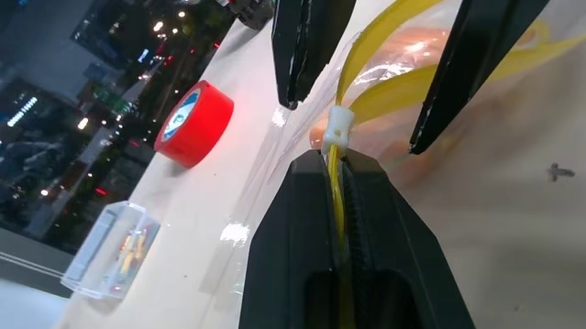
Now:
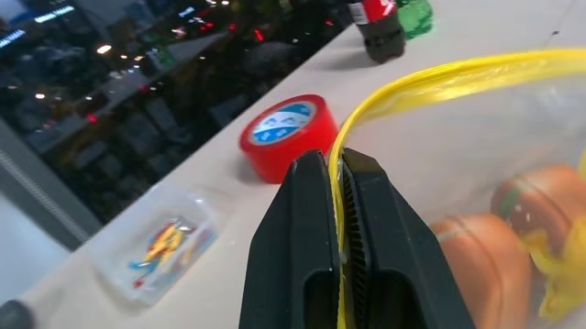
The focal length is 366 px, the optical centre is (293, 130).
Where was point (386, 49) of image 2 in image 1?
[257, 16]
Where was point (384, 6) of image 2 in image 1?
out of view
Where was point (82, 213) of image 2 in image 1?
hidden
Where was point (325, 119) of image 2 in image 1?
[211, 98]
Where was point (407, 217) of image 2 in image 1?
on the gripper
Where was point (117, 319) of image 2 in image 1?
[103, 321]
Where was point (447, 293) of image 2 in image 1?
on the gripper
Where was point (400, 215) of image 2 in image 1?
on the gripper
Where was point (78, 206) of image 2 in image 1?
hidden
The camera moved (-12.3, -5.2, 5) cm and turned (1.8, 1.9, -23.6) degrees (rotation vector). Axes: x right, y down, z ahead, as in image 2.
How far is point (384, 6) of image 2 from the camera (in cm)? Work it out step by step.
In image 1: out of view, so can't triangulate
Depth by eye ≈ 44.8 cm
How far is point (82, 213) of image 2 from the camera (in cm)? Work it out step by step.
In image 1: hidden, so can't triangulate
Depth by eye ≈ 65.2 cm
